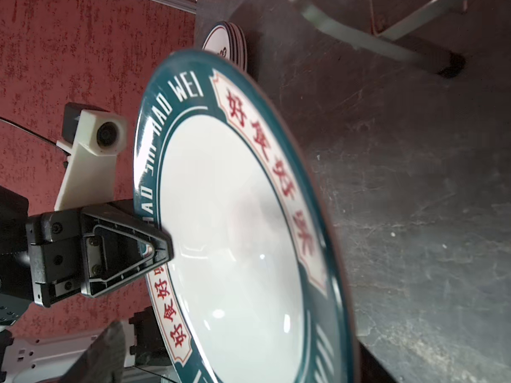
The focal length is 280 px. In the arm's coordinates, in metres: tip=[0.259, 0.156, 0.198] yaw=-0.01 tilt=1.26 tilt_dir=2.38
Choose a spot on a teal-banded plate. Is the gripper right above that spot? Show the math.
Teal-banded plate: pixel (252, 305)
Where the gripper would land: (298, 331)
Gap right in the image ≈ -0.036 m
Gap up in the image ≈ 0.004 m
Image right, in the arm's axes = (cos(yaw), sin(yaw)) = (cos(-0.01), sin(-0.01)) = (1.000, -0.010)
Image up, in the arm's axes = (-sin(yaw), cos(yaw)) = (0.010, 1.000)
Move = gap right × image right + gap up × image up = -0.036 × (1.000, -0.010) + 0.004 × (0.010, 1.000) = (-0.036, 0.004) m
New position = tip + move = (0.259, 0.156) + (-0.036, 0.004) = (0.223, 0.160) m
Length of the move = √((-0.036)² + 0.004²) = 0.036 m
Lined up (within 0.02 m)? 0.036 ≥ 0.02, so no
